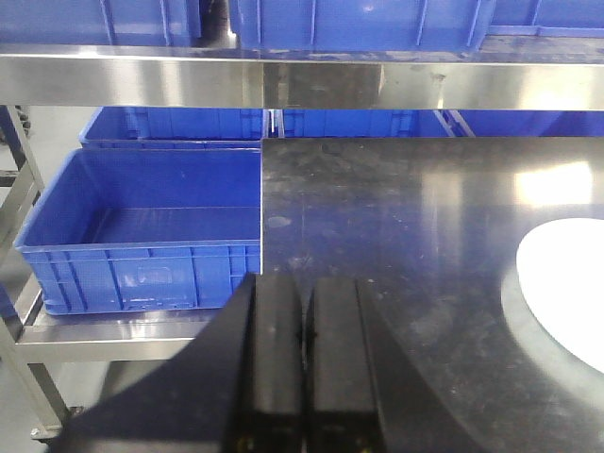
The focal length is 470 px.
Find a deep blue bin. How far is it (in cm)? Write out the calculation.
Pixel: (451, 25)
Edges: (232, 25), (489, 25)
Apparent size = 489 - 232 = 257 px
Actual size ≈ 30.8 cm
Depth = focal length * actual size / apparent size = 470 * 30.8 / 257 = 56.3 cm
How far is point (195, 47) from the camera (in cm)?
55.6
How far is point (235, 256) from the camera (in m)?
0.817
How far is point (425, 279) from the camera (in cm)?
40.5
